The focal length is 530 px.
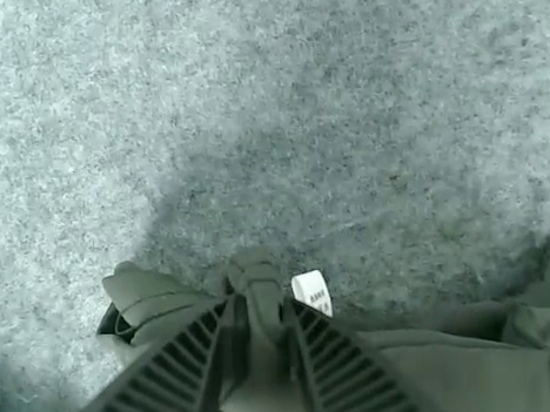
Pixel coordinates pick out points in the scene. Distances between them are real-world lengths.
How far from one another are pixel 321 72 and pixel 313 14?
2.4 centimetres

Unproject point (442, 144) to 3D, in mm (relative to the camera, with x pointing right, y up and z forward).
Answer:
(72, 26, 228)

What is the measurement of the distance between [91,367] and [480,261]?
7.16 inches

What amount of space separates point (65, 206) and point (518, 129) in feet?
0.662

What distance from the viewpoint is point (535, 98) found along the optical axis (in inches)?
8.82

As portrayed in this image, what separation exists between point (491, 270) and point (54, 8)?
0.223 meters

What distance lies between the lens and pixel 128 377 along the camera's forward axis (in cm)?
9.8

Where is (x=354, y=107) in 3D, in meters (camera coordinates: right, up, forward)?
(0.034, 0.043, 0.230)

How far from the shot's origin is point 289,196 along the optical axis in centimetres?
23.4

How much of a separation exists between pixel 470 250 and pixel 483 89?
69 millimetres

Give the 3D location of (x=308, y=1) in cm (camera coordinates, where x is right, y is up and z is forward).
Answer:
(1.4, 8.7, 23.0)

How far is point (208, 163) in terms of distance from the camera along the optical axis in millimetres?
237

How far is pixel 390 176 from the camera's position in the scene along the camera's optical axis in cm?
23.0

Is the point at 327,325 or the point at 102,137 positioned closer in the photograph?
the point at 327,325

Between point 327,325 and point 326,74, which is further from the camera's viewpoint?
point 326,74

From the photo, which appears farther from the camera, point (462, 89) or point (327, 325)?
point (462, 89)

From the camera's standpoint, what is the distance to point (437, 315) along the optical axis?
0.229 metres

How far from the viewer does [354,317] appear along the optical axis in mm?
234

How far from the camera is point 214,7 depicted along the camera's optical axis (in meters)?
0.233

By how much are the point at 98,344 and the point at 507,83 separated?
214mm

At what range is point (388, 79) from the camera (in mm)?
229
